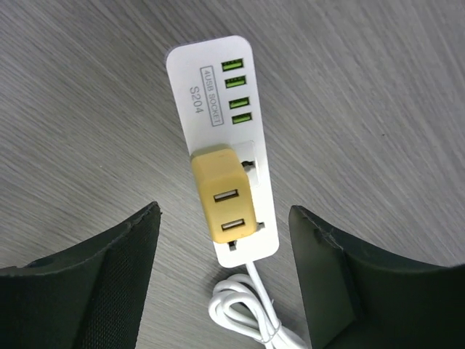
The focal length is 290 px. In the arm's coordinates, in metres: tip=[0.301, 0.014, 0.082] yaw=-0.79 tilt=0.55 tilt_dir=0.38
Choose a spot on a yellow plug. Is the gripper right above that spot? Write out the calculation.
Yellow plug: at (221, 195)
Where the gripper would land: (226, 211)
Gap right in the picture ≈ -0.004 m
Gap up in the picture ≈ 0.011 m
Picture right, in the arm's axes = (cos(yaw), sin(yaw)) = (cos(-0.79), sin(-0.79)) = (0.704, -0.710)
Picture up, in the arm's axes = (-sin(yaw), cos(yaw)) = (0.710, 0.704)
Move = gap right * picture right + gap up * picture up = -0.004 * (0.704, -0.710) + 0.011 * (0.710, 0.704) = (0.005, 0.011) m
New position = tip + move = (0.301, 0.014) + (0.005, 0.011) = (0.306, 0.025) m
Distance to move = sqrt(0.005^2 + 0.011^2) = 0.012 m
Lined up (within 0.02 m)? 0.012 < 0.02, so yes
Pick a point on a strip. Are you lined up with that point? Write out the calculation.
Strip: at (216, 94)
Where the gripper would land: (226, 211)
Gap right in the picture ≈ 0.003 m
Gap up in the picture ≈ 0.055 m
Picture right, in the arm's axes = (cos(yaw), sin(yaw)) = (cos(-0.79), sin(-0.79)) = (0.704, -0.710)
Picture up, in the arm's axes = (-sin(yaw), cos(yaw)) = (0.710, 0.704)
Move = gap right * picture right + gap up * picture up = 0.003 * (0.704, -0.710) + 0.055 * (0.710, 0.704) = (0.041, 0.037) m
New position = tip + move = (0.301, 0.014) + (0.041, 0.037) = (0.342, 0.051) m
Distance to move = sqrt(0.041^2 + 0.037^2) = 0.055 m
Lined up (within 0.02 m)? 0.055 >= 0.02, so no
